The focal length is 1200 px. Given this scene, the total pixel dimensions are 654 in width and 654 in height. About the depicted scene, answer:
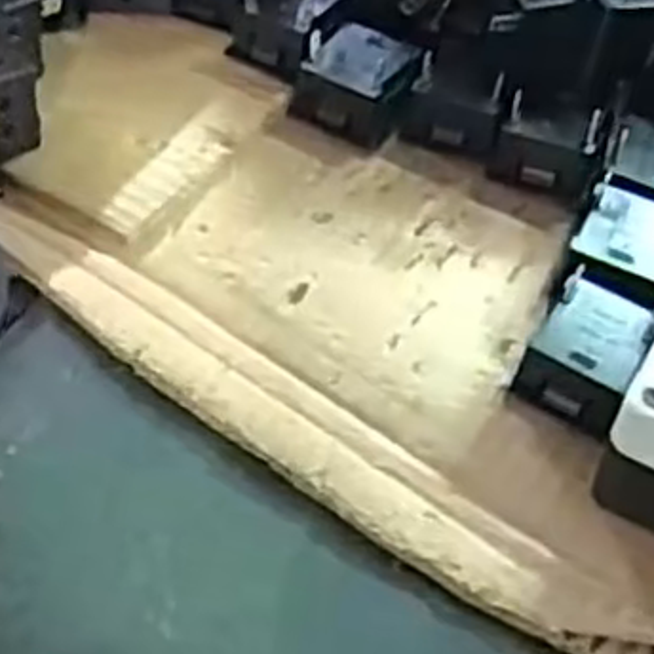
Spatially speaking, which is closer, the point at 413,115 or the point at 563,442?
the point at 563,442

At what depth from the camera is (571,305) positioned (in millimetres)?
396

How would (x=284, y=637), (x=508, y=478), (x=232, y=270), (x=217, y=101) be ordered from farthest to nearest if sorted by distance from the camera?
1. (x=217, y=101)
2. (x=232, y=270)
3. (x=508, y=478)
4. (x=284, y=637)

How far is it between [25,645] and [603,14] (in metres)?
0.292

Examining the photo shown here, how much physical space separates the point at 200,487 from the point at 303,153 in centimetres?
14.9

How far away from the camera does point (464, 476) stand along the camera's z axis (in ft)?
1.262

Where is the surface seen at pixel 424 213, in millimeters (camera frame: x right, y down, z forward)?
(36, -42, 450)

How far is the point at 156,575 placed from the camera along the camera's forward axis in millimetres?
356

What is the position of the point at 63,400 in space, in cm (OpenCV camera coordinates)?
(-8.7, 2.4, 39.4)

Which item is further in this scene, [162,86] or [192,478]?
[162,86]

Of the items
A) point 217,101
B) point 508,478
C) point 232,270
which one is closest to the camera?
point 508,478

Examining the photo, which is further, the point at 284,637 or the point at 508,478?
the point at 508,478

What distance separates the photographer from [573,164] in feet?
1.478

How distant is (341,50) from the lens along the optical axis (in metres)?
0.465

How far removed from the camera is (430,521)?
37.3 cm

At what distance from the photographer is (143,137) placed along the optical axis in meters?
0.463

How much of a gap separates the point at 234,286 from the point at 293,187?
52 millimetres

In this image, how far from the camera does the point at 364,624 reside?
0.353 metres

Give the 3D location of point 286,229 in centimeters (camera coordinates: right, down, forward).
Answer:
(-1.5, -3.6, 43.8)

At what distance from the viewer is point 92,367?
1.322 feet

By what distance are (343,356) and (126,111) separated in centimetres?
14.3

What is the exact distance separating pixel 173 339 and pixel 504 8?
0.560 ft

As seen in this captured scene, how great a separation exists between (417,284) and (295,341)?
0.166ft
